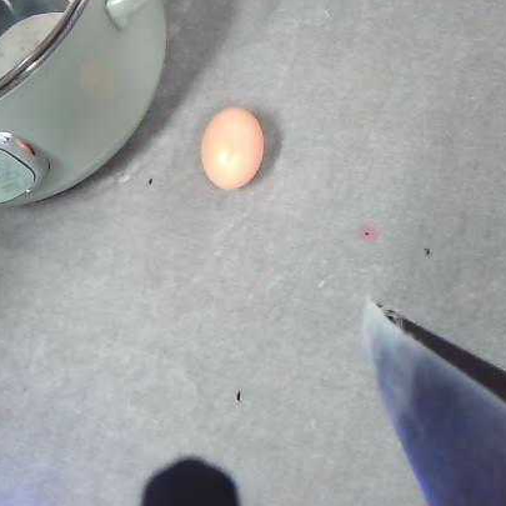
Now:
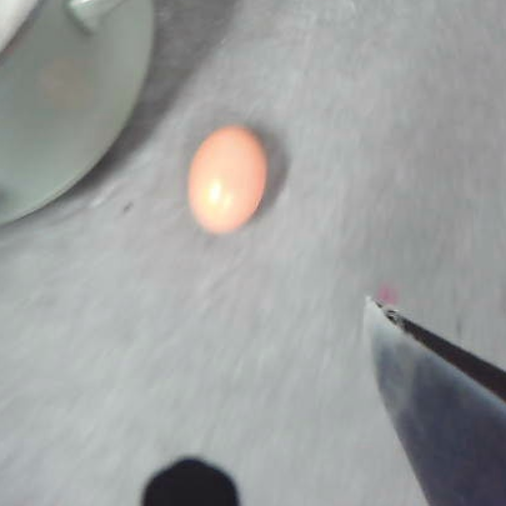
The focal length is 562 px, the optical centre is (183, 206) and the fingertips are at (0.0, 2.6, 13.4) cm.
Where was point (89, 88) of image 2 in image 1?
[119, 76]
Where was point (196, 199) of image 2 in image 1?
[208, 165]
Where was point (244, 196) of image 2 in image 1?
[247, 159]
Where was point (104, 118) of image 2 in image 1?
[130, 103]
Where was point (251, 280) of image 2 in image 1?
[256, 229]
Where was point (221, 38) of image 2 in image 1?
[221, 44]
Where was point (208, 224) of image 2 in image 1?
[218, 183]
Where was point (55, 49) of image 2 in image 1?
[95, 42]
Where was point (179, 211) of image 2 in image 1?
[194, 180]
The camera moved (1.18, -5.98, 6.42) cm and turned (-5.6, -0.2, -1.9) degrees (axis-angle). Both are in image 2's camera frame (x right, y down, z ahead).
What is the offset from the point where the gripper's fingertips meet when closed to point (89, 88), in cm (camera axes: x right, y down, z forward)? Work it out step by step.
Match in image 1: (119, 76)
Lens distortion: small
Without the rotation = (119, 76) rotated by (5.6, 0.2, 1.9) degrees = (125, 15)
Disparity in y = 15 - 88 = -73 px
Pixels from centre = 15 - 206 = -191 px
Depth = (focal length * move down - pixels from centre * move ahead) / disparity = (562 * (-5.98) - (-191) * 6.42) / (-73) = (-3360.76 - (-1226.22)) / (-73) = -2134.54 / (-73) = 29.2 cm
Right of the camera = (x - centre x) * depth / focal length = (89 - 183) * 29.2 / 562 = -4.9 cm
Down from the camera = (y - centre y) * depth / focal length = (88 - 206) * 29.2 / 562 = -6.1 cm
From the fingertips = (right, down, depth) - fingertips = (-4.9, -6.1, 29.2) - (0.0, 2.6, 13.4) = (-4.9, -8.7, 15.8) cm
Between the fingers? no
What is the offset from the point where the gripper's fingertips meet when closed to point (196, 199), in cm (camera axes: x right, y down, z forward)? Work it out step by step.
Match in image 1: (208, 165)
Lens distortion: small
Without the rotation = (208, 165) rotated by (5.6, 0.2, 1.9) degrees = (213, 110)
Disparity in y = 110 - 199 = -89 px
Pixels from centre = 110 - 206 = -96 px
Depth = (focal length * move down - pixels from centre * move ahead) / disparity = (562 * (-5.98) - (-96) * 6.42) / (-89) = (-3360.76 - (-616.32)) / (-89) = -2744.44 / (-89) = 30.8 cm
Right of the camera = (x - centre x) * depth / focal length = (196 - 183) * 30.8 / 562 = 0.7 cm
Down from the camera = (y - centre y) * depth / focal length = (199 - 206) * 30.8 / 562 = -0.4 cm
From the fingertips = (right, down, depth) - fingertips = (0.7, -0.4, 30.8) - (0.0, 2.6, 13.4) = (0.7, -3.0, 17.4) cm
Between the fingers? no
